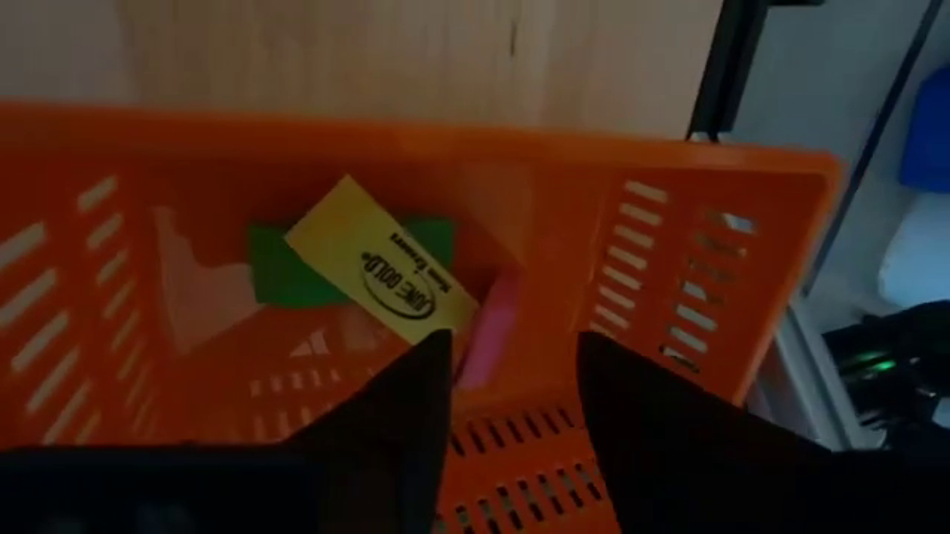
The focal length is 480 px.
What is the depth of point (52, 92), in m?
0.09
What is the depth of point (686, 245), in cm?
13.0
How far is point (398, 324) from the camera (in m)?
0.13
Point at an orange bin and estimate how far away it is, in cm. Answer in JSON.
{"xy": [655, 232], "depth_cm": 13.9}
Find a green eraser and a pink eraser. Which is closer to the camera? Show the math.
Green eraser: pixel (288, 282), depth: about 12.1 cm
Pink eraser: pixel (493, 328), depth: about 14.7 cm
Comparison: 12.1 < 14.7
Closer: green eraser
